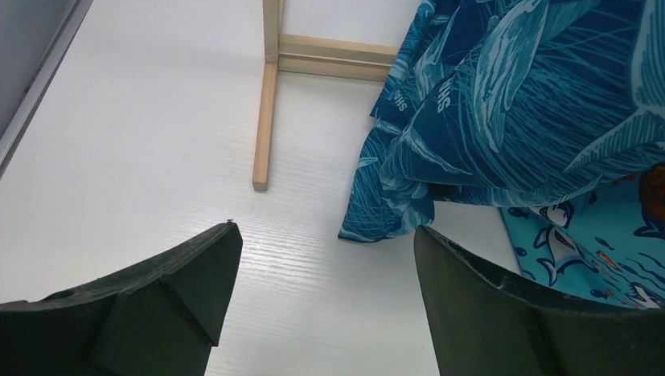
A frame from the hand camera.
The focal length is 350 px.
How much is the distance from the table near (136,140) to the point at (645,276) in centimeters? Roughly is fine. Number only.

41

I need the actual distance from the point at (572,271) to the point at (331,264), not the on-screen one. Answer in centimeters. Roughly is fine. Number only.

23

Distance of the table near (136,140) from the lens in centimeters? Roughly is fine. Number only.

32

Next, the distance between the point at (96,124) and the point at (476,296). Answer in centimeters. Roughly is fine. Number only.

35

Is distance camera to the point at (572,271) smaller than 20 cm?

No

